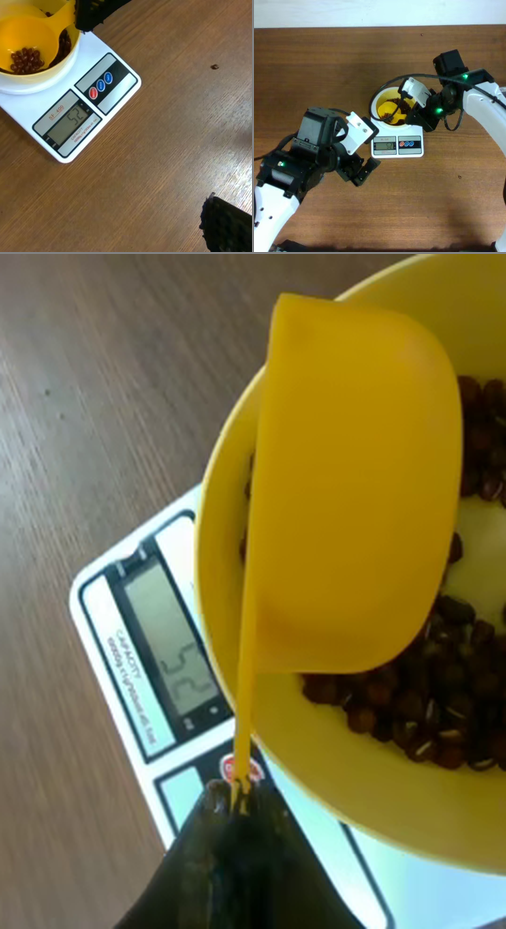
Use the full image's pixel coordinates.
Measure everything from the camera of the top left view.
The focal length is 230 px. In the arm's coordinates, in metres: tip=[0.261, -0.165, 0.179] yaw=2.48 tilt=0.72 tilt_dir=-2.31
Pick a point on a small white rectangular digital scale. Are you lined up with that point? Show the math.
Small white rectangular digital scale: at (85, 115)
Spot straight below the gripper: (88, 193)
Offset right in the picture: about -0.006 m
Offset up in the picture: about 0.094 m
Picture right, in the arm's axes = (cos(yaw), sin(yaw)) = (cos(2.48), sin(2.48)) = (-0.789, 0.614)
Picture up, in the arm's axes = (-sin(yaw), cos(yaw)) = (-0.614, -0.789)
Move = offset right * picture right + offset up * picture up = -0.006 * (-0.789, 0.614) + 0.094 * (-0.614, -0.789) = (-0.053, -0.078) m
Target = tip + move = (0.261, -0.165) + (-0.053, -0.078) = (0.208, -0.243) m
Distance to move = sqrt((-0.053)^2 + (-0.078)^2) = 0.094 m
Lined up (within 0.02 m)? 0.094 >= 0.02, so no
